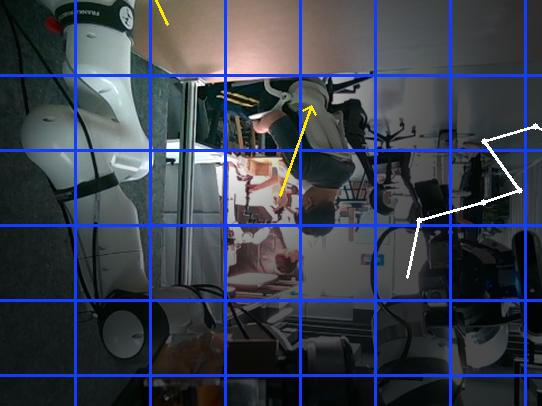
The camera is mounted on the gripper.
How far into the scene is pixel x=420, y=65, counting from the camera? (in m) 1.292 metres
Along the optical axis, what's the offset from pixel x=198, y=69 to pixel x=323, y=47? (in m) -0.204 metres
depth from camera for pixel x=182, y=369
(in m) 0.134 metres
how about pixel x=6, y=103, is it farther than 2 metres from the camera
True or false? false
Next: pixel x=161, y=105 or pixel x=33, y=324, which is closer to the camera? pixel x=33, y=324
